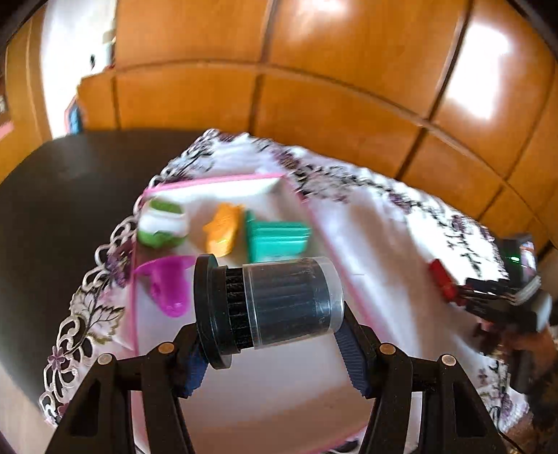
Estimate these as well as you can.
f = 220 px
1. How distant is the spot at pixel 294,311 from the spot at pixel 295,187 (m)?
About 0.271 m.
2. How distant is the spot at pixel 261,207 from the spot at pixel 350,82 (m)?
About 0.329 m.
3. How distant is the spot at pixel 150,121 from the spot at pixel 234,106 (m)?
About 0.228 m.
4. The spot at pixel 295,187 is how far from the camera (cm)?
Around 34.0 cm.
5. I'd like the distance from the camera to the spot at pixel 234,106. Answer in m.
It's roughly 0.430 m from the lens.
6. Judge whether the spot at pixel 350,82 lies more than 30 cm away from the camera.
yes
